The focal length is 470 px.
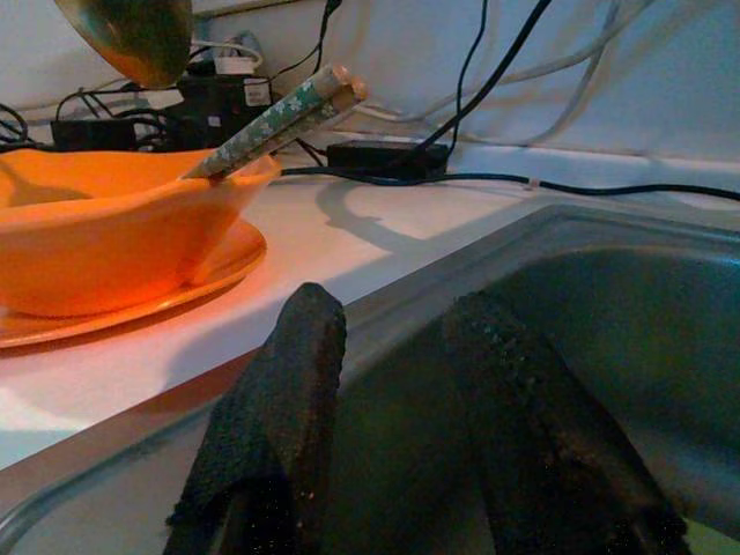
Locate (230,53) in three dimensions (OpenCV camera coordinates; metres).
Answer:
(-0.203, -0.317, 0.682)

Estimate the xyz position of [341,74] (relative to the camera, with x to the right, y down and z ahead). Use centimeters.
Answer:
(-0.8, -6.1, 14.4)

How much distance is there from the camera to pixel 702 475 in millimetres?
313

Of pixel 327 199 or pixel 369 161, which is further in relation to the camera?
pixel 369 161

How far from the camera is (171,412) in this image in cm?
15.9

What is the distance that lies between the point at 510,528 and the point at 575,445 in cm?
1.6

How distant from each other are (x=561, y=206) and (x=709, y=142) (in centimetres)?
11.6

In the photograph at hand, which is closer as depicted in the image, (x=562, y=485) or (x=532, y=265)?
(x=562, y=485)

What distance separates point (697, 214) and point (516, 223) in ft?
0.459

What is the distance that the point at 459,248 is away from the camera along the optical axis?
0.315 metres

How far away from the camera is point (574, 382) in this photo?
0.070 m

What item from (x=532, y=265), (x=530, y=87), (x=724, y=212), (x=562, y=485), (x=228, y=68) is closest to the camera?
(x=562, y=485)

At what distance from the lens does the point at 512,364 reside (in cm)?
7.4

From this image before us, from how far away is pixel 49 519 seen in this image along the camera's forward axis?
123 mm

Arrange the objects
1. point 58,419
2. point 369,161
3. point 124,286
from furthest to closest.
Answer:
point 369,161 > point 124,286 > point 58,419

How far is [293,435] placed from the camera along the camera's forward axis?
0.061 meters

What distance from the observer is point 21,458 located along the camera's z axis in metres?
0.147

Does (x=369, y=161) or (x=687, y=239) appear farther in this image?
(x=369, y=161)

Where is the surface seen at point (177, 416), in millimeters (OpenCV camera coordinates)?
(-65, 50, 157)

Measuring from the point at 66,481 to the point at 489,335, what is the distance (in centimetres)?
13.1

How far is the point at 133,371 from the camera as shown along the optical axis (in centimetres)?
18.7

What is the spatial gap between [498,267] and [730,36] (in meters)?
0.237
